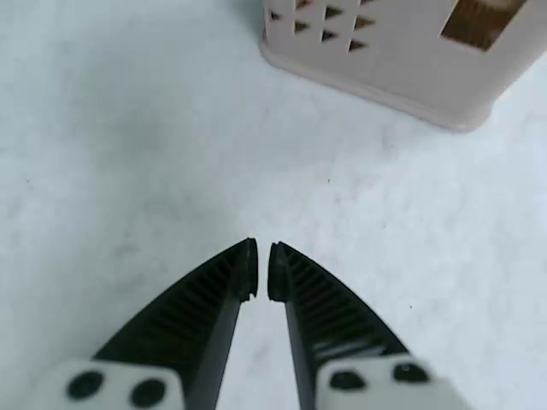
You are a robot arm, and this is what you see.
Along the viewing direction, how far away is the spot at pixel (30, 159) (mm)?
231 millimeters
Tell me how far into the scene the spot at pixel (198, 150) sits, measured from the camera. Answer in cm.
22.9 centimeters
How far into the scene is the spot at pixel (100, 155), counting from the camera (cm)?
23.0 centimeters
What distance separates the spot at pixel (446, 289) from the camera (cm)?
19.8 centimeters
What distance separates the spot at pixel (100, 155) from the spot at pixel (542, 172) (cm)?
25.2 centimeters
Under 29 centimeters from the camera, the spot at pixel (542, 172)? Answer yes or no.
yes
